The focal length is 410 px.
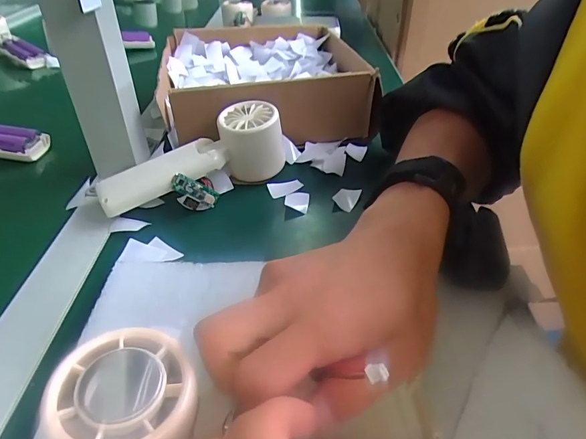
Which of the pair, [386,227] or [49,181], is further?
[49,181]

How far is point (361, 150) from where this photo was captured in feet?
1.400

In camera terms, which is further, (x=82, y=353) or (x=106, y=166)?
(x=106, y=166)

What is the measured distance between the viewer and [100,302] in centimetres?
25.9

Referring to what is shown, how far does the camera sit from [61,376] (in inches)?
6.32

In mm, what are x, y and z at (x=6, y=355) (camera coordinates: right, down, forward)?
(-170, 81, 245)

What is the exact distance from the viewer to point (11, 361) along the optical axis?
0.242 metres

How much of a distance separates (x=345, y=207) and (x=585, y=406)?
0.207 meters

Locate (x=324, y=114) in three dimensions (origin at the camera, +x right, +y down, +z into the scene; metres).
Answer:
(0.033, -0.110, 0.432)

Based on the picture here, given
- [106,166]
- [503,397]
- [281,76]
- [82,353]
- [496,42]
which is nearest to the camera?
[82,353]

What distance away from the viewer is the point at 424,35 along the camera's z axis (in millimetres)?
677

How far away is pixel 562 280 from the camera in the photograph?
9.33 inches

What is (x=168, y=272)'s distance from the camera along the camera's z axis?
0.922 ft

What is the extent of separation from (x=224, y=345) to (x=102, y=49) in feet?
0.889

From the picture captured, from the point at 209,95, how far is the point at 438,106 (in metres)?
0.200

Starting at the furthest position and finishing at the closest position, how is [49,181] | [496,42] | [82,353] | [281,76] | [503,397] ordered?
[281,76]
[49,181]
[496,42]
[503,397]
[82,353]

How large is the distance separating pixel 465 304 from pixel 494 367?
4.3 cm

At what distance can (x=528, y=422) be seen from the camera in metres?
0.204

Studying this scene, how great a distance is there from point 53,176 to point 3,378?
0.255 metres

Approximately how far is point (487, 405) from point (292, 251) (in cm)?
17.1

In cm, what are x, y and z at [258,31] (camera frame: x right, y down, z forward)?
(-4.5, -24.5, 53.8)

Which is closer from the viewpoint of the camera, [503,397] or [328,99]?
[503,397]

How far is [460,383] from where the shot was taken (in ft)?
0.723
